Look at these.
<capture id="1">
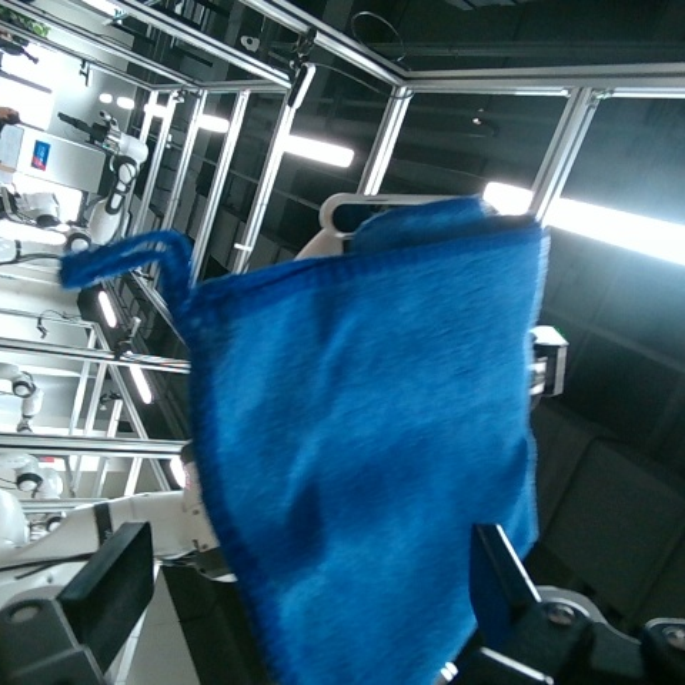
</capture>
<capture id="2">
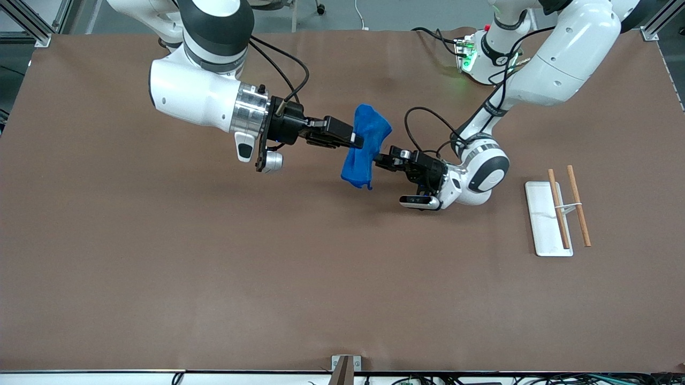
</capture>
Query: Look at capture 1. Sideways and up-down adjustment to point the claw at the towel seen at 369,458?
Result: right 1.8 cm, up 2.7 cm
